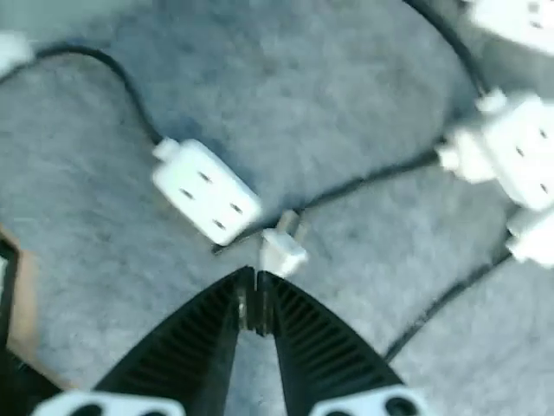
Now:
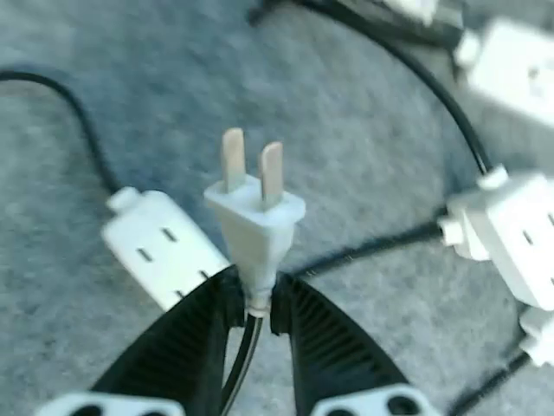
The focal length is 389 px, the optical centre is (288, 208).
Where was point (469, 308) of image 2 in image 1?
[464, 217]
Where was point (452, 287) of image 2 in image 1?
[449, 201]
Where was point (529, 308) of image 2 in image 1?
[519, 213]
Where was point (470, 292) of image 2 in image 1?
[465, 203]
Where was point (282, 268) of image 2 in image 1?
[298, 196]
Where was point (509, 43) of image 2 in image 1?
out of view
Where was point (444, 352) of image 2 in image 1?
[441, 254]
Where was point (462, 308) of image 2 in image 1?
[457, 218]
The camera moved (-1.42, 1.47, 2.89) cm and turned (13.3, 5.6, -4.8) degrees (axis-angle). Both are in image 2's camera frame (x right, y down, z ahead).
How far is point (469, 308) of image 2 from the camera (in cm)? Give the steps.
Match in image 1: (464, 217)
Lens distortion: small
With the camera's turn undone = (464, 217) rotated by (-13.3, -5.6, 4.8) degrees = (420, 321)
Disparity in x = 420 − 469 = -49 px
Pixels from centre = 420 − 288 = 132 px
Depth = (focal length × move right − pixels from centre × move ahead) / disparity = (389 × (-1.42) − 132 × 2.89) / (-49) = (-552.38 − 381.48) / (-49) = -933.86 / (-49) = 19.1 cm
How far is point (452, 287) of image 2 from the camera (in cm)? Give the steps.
Match in image 1: (449, 201)
Lens distortion: small
With the camera's turn undone = (449, 201) rotated by (-13.3, -5.6, 4.8) degrees = (406, 303)
Disparity in x = 406 − 452 = -46 px
Pixels from centre = 406 − 288 = 118 px
Depth = (focal length × move right − pixels from centre × move ahead) / disparity = (389 × (-1.42) − 118 × 2.89) / (-46) = (-552.38 − 341.02) / (-46) = -893.4 / (-46) = 19.4 cm
